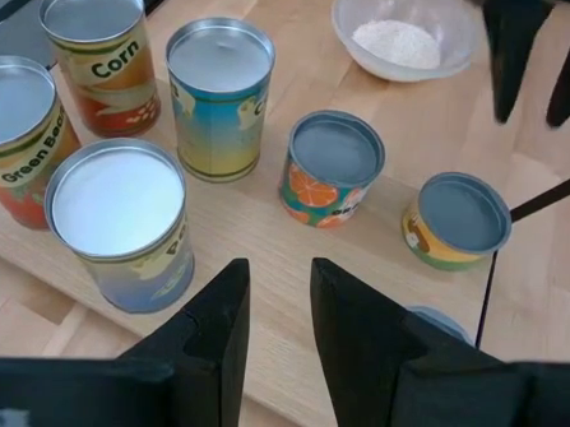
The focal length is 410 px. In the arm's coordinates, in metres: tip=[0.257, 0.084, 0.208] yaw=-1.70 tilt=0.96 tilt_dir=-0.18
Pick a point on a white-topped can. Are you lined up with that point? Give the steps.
White-topped can: at (117, 221)
Spot straight below the gripper: (229, 406)
Error right in the image ≈ -0.063 m
Error up in the image ≈ 0.057 m
Image right, in the arm's axes = (cos(yaw), sin(yaw)) = (cos(-1.70), sin(-1.70)) = (-0.129, -0.992)
Image up, in the arm's axes = (-sin(yaw), cos(yaw)) = (0.992, -0.129)
Move = error right * image right + error up * image up = -0.063 * (-0.129, -0.992) + 0.057 * (0.992, -0.129) = (0.065, 0.055) m
Target = tip + move = (0.257, 0.084) + (0.065, 0.055) = (0.322, 0.139) m
Distance to move = sqrt(0.065^2 + 0.055^2) = 0.085 m
Lined up (within 0.02 m)? 0.085 >= 0.02, so no
